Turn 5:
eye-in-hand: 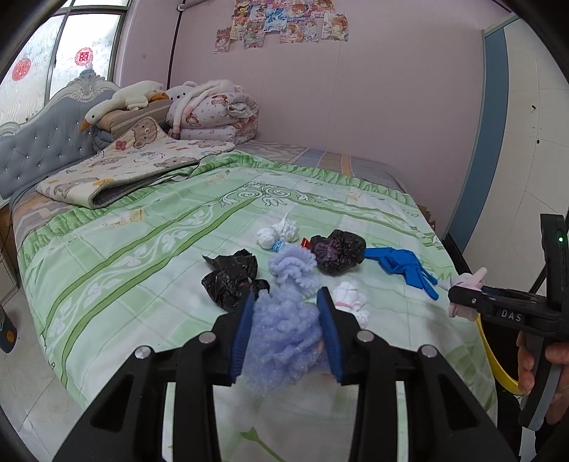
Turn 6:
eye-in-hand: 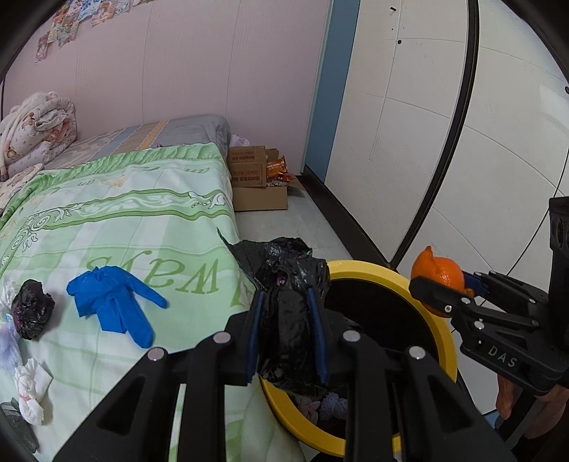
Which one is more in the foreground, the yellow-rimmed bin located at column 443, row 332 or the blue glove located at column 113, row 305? blue glove
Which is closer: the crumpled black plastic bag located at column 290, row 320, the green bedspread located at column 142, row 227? crumpled black plastic bag
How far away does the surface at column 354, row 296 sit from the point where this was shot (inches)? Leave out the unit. 13.3
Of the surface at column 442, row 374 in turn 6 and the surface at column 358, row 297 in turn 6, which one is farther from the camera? surface at column 358, row 297 in turn 6
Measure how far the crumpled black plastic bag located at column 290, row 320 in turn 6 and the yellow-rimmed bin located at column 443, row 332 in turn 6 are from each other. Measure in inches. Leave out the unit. 11.1
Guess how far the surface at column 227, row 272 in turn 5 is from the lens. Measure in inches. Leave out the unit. 9.5
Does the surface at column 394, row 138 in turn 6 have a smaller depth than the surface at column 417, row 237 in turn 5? no
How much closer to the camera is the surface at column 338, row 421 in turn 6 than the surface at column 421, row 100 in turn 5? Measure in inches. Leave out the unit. 33.0
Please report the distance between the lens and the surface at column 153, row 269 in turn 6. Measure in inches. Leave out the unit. 9.9
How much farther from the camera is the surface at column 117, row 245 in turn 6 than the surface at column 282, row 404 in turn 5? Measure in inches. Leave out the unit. 4.2
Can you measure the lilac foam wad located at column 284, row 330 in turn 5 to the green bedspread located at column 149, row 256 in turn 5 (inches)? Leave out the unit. 12.4
